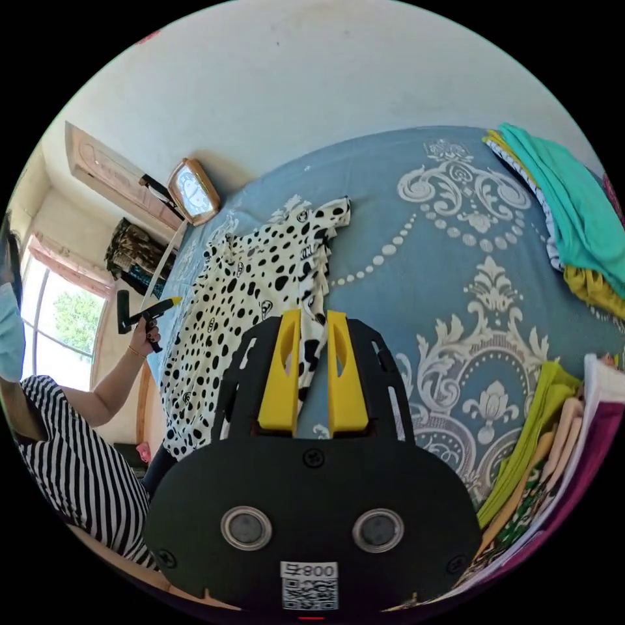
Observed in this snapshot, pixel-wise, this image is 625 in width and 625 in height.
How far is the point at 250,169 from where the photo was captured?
0.64 meters

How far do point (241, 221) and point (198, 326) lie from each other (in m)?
0.39

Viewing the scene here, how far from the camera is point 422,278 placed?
0.20m

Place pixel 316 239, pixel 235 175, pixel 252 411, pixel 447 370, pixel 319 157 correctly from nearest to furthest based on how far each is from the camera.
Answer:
pixel 252 411 < pixel 447 370 < pixel 316 239 < pixel 319 157 < pixel 235 175

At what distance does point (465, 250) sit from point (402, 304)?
0.12m

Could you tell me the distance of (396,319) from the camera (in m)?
0.20

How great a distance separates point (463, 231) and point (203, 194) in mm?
1092

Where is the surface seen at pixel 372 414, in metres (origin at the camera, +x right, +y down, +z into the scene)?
(0.023, 0.036, 0.062)

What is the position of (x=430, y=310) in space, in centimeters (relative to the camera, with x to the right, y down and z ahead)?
(13.3, -0.9, 18.1)

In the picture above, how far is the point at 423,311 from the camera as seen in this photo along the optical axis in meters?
0.18

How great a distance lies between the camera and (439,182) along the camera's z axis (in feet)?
0.72

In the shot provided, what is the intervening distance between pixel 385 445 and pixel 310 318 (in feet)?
0.70

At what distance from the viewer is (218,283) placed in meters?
0.47

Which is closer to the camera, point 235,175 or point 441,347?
point 441,347

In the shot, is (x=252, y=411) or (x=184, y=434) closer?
(x=252, y=411)

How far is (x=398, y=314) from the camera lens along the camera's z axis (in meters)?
0.20

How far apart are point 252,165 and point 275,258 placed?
0.63 metres

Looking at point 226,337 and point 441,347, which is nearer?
point 441,347

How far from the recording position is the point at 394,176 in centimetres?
27.6

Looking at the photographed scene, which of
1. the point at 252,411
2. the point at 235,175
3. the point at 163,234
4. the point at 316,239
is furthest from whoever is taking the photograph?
the point at 163,234

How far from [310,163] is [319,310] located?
1.699ft

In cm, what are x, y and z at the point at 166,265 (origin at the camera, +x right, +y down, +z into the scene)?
(-176.8, -64.3, 176.8)

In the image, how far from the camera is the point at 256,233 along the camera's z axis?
443 millimetres
